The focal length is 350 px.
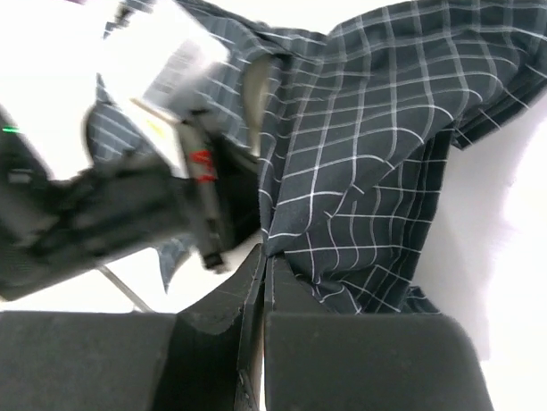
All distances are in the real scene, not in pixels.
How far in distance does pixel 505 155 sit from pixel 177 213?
21.9 cm

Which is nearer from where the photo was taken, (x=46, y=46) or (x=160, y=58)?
(x=160, y=58)

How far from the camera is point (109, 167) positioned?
19.8 cm

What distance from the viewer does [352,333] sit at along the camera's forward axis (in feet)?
0.11

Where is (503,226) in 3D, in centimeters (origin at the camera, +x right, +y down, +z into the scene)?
(16.1, 1.5, 23.8)

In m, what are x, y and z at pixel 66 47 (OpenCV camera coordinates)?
(-0.396, -0.302, 0.674)

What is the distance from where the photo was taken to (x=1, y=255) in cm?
16.9

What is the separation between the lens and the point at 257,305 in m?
0.09

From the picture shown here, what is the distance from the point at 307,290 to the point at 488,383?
0.812ft

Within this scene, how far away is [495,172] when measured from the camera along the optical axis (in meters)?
0.24

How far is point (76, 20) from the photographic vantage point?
0.67m

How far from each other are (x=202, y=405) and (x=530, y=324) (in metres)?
0.27

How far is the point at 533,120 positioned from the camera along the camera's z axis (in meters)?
0.22

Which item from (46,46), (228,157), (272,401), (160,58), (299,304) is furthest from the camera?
(46,46)

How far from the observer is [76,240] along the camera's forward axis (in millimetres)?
188

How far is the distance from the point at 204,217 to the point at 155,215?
28 millimetres

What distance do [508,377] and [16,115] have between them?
81.5 cm

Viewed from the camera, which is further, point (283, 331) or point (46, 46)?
point (46, 46)

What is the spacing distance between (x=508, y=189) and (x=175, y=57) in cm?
22.6

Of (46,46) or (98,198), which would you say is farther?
(46,46)

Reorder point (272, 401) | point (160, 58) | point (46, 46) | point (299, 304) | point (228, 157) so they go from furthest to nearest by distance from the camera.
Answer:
point (46, 46), point (228, 157), point (160, 58), point (299, 304), point (272, 401)

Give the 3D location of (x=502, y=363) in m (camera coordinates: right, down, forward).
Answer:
(0.166, 0.114, 0.246)

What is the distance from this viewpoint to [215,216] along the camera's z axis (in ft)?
0.70
